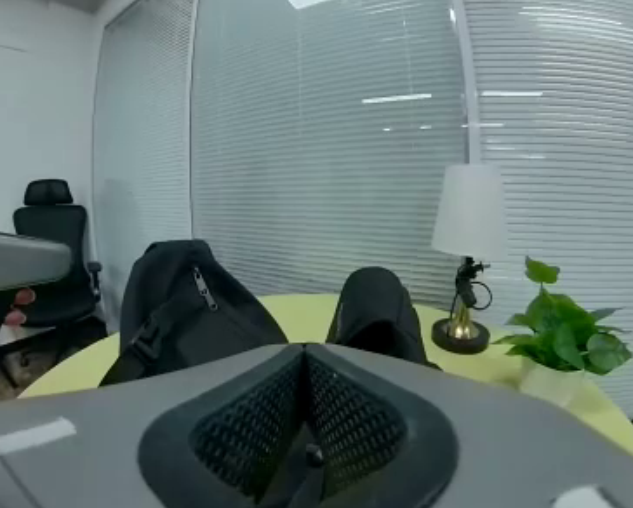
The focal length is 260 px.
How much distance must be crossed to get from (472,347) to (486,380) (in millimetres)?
90

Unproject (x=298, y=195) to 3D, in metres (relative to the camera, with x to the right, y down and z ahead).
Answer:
(-0.061, -0.192, 0.852)

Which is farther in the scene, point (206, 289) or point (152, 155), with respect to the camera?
point (152, 155)

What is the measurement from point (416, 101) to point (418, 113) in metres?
0.037

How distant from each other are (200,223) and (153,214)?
0.343 m

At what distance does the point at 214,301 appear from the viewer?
0.924 ft

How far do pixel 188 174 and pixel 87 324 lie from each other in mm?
1492

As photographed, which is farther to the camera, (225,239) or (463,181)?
(225,239)

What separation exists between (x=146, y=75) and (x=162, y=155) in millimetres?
493

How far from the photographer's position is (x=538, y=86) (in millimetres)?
497

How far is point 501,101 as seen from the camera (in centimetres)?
55.0

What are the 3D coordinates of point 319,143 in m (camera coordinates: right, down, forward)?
(0.010, -0.350, 0.784)

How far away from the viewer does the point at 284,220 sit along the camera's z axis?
2.931 feet

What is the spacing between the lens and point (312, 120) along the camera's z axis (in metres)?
0.775

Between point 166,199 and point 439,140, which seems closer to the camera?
point 439,140

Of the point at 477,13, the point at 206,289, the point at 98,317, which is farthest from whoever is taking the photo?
the point at 98,317

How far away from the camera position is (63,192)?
1.272 m

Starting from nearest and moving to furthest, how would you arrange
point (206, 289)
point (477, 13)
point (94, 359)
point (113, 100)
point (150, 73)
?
1. point (206, 289)
2. point (94, 359)
3. point (477, 13)
4. point (150, 73)
5. point (113, 100)

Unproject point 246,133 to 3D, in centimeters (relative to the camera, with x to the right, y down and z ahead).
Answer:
(-26.2, -44.1, 87.8)

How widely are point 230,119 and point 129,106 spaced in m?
0.797

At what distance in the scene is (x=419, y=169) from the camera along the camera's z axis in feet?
2.262

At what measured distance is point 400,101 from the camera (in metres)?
0.660

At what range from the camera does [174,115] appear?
3.260 feet
